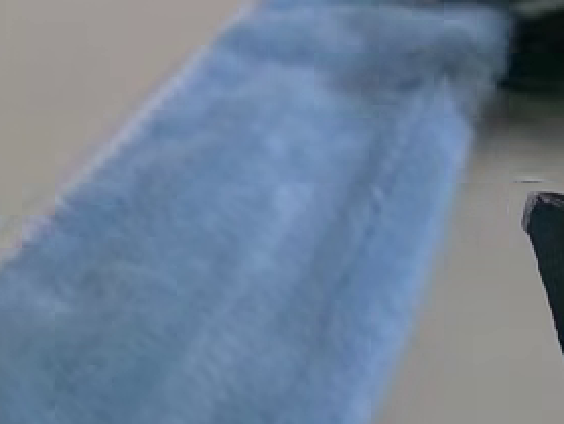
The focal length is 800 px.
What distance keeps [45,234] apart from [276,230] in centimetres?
6.3

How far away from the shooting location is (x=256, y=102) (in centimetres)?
26.5

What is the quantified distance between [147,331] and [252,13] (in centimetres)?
16.2

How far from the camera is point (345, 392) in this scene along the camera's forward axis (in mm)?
187

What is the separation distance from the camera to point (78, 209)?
224 millimetres

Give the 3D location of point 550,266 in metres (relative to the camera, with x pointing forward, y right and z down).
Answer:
(0.102, 0.032, 0.006)

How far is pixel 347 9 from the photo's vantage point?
0.307 metres

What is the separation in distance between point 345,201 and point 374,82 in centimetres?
6.0

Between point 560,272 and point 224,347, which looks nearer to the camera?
point 560,272

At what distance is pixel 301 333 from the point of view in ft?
0.645

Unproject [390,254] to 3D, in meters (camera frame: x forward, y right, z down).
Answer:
(0.222, 0.028, 0.011)

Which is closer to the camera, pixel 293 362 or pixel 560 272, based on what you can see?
pixel 560 272

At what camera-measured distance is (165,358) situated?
0.608ft

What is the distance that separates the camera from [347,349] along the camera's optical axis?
19.6 centimetres

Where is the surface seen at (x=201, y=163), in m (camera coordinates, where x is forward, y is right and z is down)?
(0.241, -0.024, -0.015)

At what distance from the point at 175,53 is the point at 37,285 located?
5.02 inches

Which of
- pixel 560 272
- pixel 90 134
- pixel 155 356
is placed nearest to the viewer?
pixel 560 272

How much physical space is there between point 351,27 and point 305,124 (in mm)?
59

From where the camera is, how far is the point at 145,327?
0.191 metres

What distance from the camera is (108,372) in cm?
18.0

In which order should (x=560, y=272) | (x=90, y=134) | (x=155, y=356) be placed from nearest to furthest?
(x=560, y=272) → (x=155, y=356) → (x=90, y=134)

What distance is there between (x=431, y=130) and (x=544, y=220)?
158 mm
